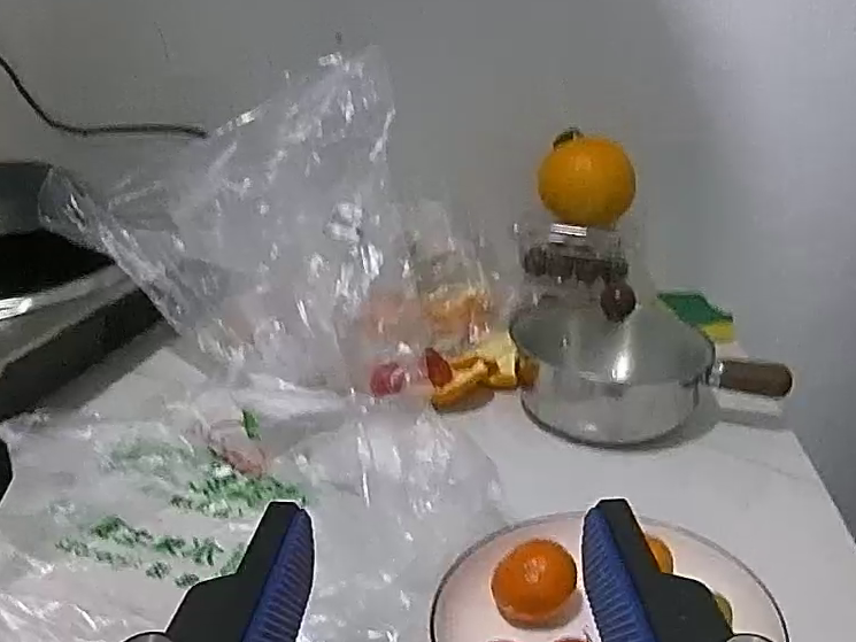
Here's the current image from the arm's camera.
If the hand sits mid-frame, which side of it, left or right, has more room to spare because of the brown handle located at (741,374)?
left
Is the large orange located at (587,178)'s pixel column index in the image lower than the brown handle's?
yes
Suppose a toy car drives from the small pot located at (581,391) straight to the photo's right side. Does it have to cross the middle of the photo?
no
